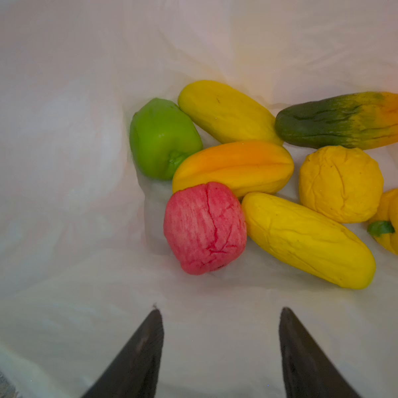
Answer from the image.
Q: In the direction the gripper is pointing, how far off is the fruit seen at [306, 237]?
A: 3.3 inches
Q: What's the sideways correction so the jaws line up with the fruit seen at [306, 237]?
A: Right: 2.8 inches
